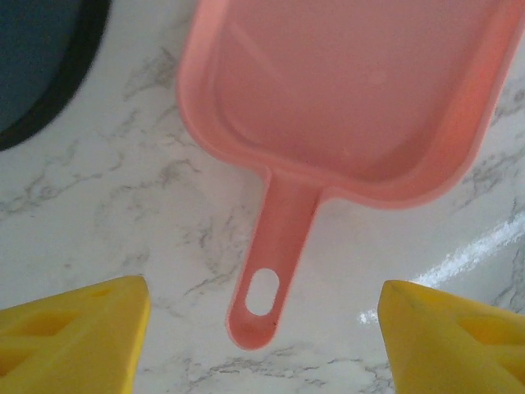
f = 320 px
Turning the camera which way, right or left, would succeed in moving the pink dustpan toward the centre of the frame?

Right

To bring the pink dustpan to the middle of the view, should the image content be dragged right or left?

Left

